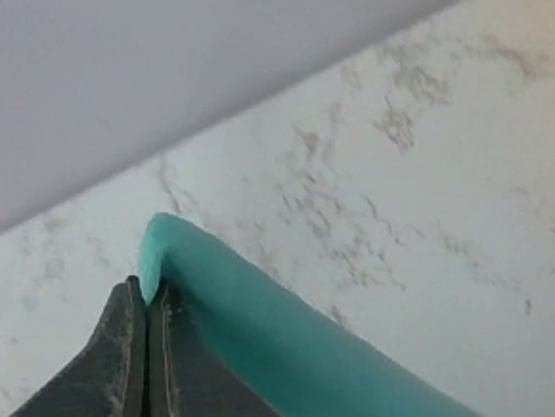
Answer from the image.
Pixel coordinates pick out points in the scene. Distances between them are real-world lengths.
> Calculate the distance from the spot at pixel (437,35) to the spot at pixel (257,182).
Approximately 19.9 cm.
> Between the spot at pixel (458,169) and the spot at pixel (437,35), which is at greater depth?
That's the spot at pixel (437,35).
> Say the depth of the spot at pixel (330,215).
About 61.8 cm.
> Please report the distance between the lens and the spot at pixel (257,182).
About 68.6 cm.
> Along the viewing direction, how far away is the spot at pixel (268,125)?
Somewhere near 72.2 cm.
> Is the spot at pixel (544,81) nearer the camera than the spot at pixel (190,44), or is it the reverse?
The spot at pixel (544,81) is closer to the camera.
